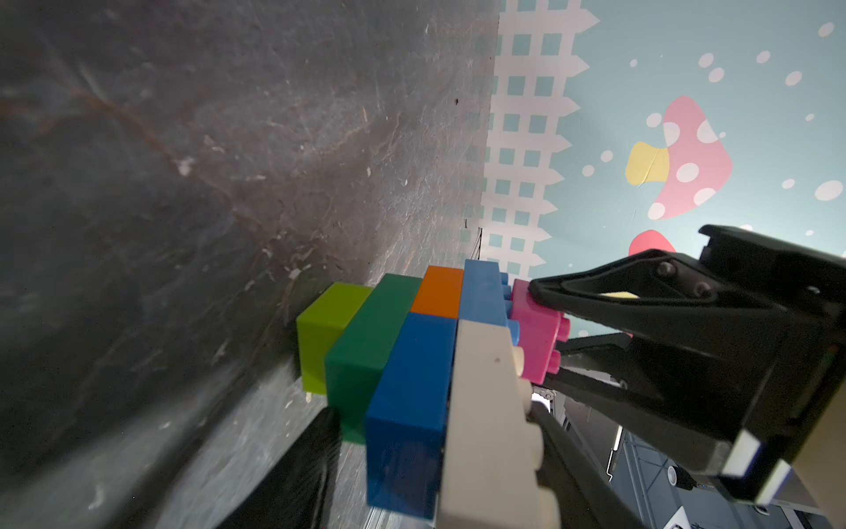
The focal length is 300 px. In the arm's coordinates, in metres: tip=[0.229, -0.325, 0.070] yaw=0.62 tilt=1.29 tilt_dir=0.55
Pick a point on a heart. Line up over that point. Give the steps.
Heart: pixel (393, 348)
Going straight down, the gripper lands at: (359, 404)
Error right in the image: about 0.016 m
Error up in the image: about 0.012 m
Image right, in the arm's axes = (cos(yaw), sin(yaw)) = (cos(0.62), sin(0.62)) = (0.814, 0.581)
Image up, in the arm's axes = (-sin(yaw), cos(yaw)) = (-0.581, 0.814)
Move = error right * image right + error up * image up = 0.016 * (0.814, 0.581) + 0.012 * (-0.581, 0.814) = (0.006, 0.019) m
New position = tip + move = (0.229, -0.325) + (0.006, 0.019) = (0.235, -0.306) m
Distance to move = sqrt(0.006^2 + 0.019^2) = 0.01992 m
Lined up to begin with (within 0.02 m)? 0.01992 < 0.02, so yes
